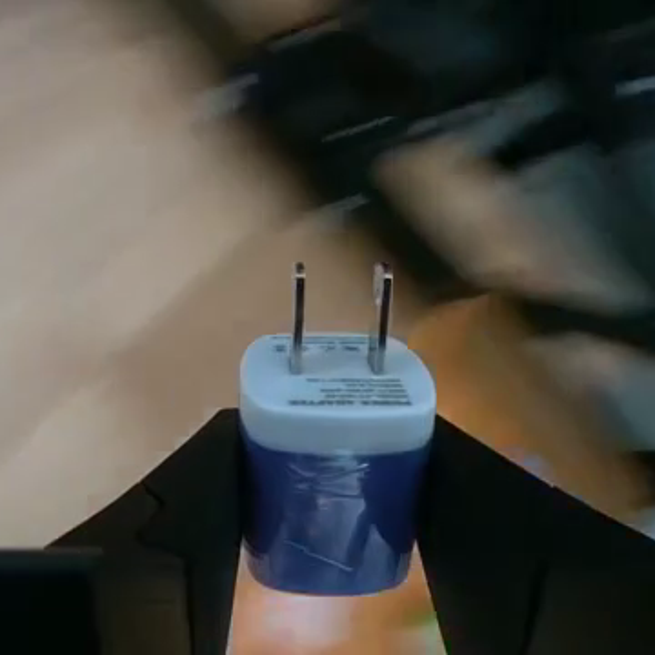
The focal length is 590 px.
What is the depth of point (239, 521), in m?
0.091
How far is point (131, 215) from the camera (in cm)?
33.9
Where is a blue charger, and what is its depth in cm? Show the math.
Pixel: (330, 453)
Opposite edges: (241, 430), (433, 430)
Size in pixels = 433 - 241 = 192 px
Actual size ≈ 2.9 cm
Distance from the camera = focal length × actual size / size in pixels = 590 × 2.9 / 192 = 8.9 cm
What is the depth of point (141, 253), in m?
0.335
